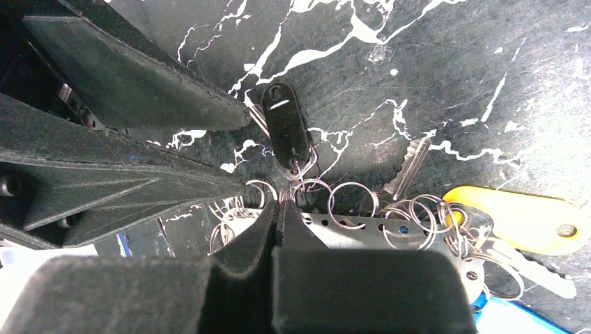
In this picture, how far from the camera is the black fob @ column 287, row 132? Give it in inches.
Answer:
Around 6in.
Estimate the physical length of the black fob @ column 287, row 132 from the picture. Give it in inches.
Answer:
Around 2in.
